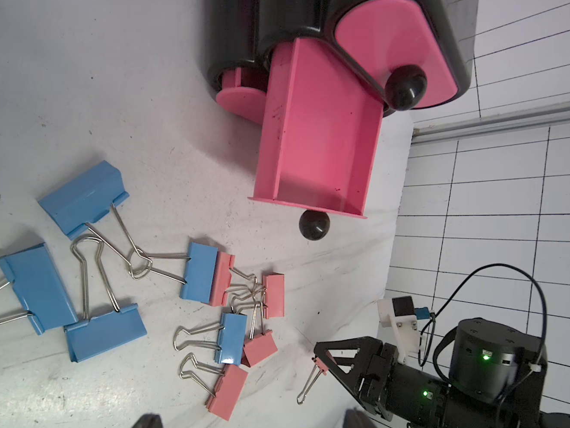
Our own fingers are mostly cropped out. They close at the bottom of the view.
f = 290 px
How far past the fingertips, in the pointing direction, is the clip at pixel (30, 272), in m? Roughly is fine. Estimated 0.09 m.
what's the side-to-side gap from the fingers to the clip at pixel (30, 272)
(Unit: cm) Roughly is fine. Approximately 13 cm left.
